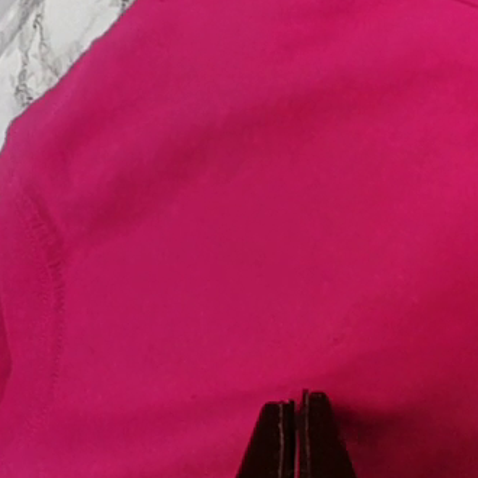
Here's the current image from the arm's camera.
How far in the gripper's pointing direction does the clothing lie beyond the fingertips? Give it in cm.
4.1 cm
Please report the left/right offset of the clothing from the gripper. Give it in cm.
2.9 cm to the right
